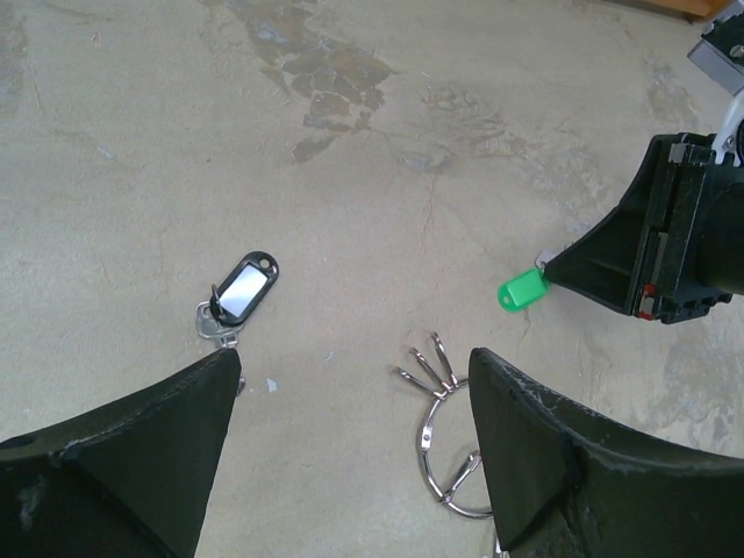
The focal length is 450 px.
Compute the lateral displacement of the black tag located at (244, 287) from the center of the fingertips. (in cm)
From here, 6.6 cm to the left.
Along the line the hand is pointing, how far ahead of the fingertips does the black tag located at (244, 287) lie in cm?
Roughly 8.7 cm ahead of the tips.
